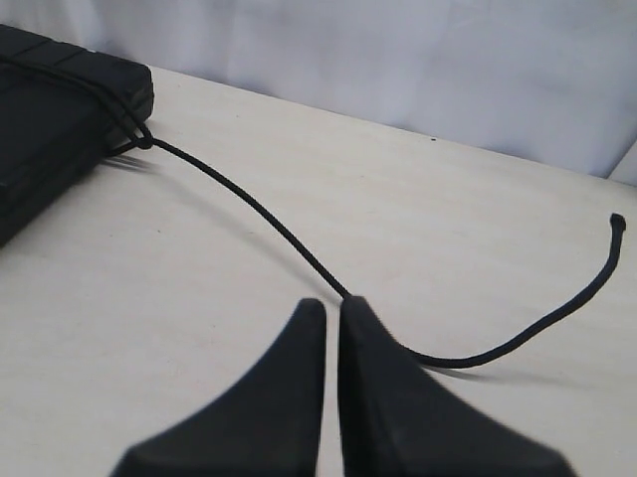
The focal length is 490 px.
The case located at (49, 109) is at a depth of 16.3 inches.
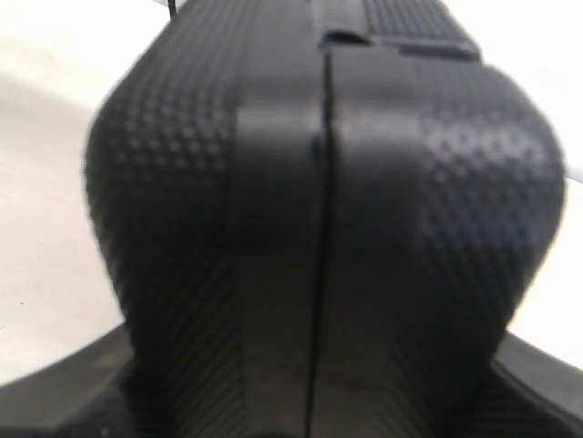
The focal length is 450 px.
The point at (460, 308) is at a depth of 2.4 inches.
